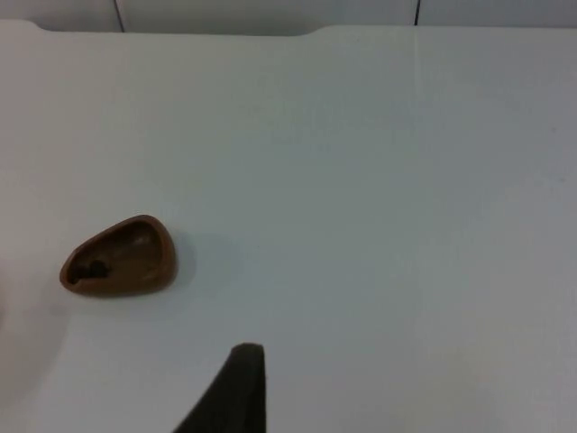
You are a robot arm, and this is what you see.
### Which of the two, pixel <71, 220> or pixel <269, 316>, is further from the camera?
Pixel <71, 220>

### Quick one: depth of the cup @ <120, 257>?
47.8 centimetres

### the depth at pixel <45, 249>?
50.0 centimetres

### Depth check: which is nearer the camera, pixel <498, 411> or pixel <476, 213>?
Pixel <498, 411>

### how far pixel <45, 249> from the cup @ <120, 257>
7.7 centimetres

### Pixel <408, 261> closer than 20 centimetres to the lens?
No

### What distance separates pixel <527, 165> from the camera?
54.2 centimetres

